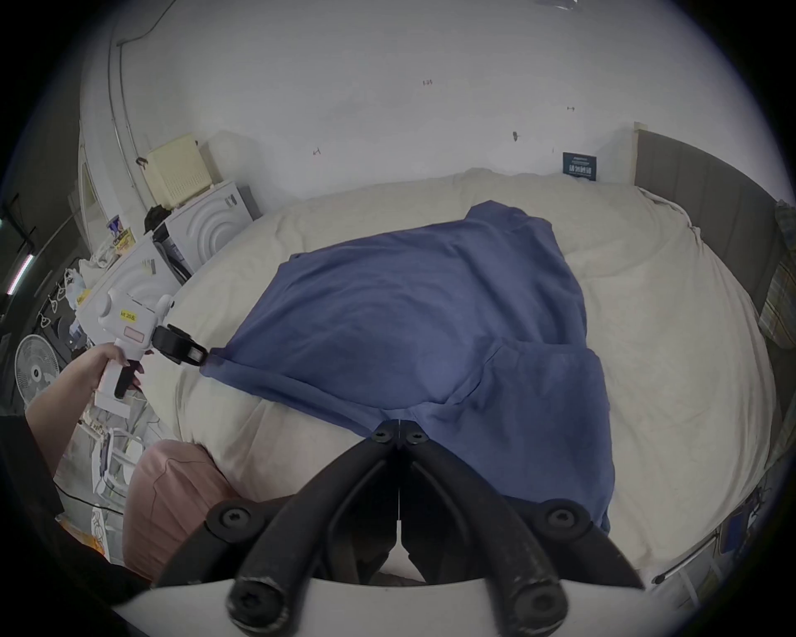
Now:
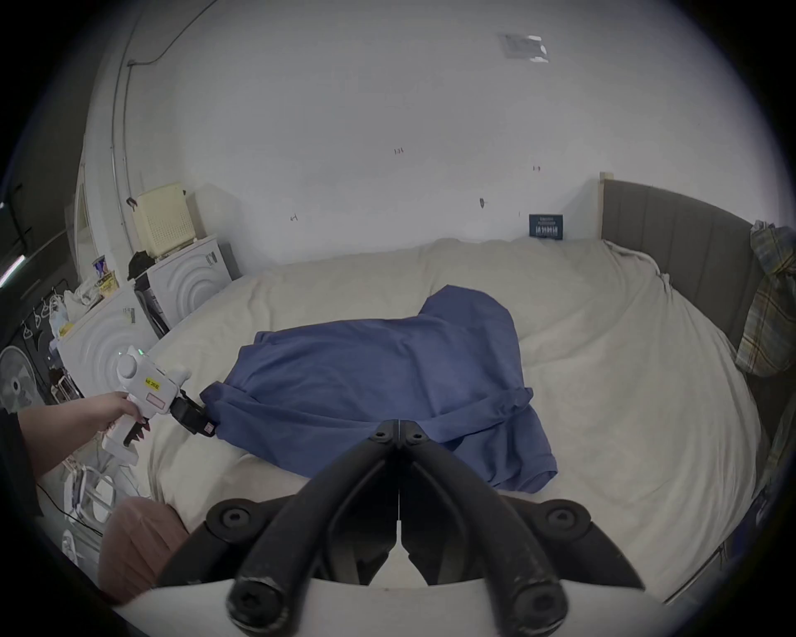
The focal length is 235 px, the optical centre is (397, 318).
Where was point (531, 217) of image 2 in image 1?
[565, 155]
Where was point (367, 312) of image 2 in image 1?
[408, 229]
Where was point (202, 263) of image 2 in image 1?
[221, 206]
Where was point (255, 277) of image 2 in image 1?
[278, 213]
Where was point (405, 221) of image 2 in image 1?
[435, 151]
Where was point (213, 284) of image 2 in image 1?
[234, 226]
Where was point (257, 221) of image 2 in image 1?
[277, 159]
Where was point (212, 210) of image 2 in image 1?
[228, 155]
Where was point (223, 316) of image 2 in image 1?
[249, 250]
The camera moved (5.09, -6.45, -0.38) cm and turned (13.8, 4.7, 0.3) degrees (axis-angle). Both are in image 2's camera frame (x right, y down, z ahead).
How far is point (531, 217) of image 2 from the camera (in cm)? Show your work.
Match in image 1: (565, 155)
Lens distortion: too large to triangulate
Depth by eye ≈ 90.4 cm
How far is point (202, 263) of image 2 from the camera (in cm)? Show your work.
Match in image 1: (221, 206)
Lens distortion: too large to triangulate
Depth by eye ≈ 108.3 cm
